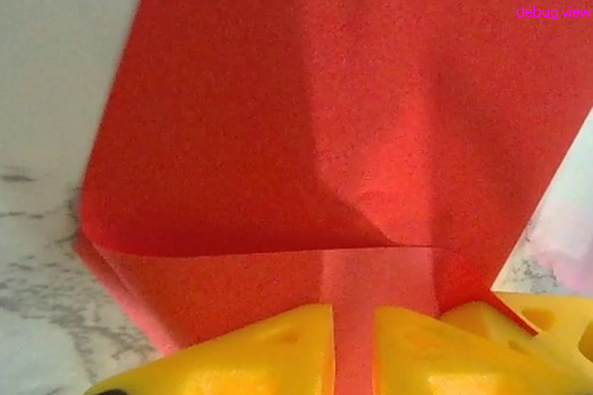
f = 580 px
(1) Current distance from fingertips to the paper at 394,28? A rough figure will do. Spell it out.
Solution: five centimetres
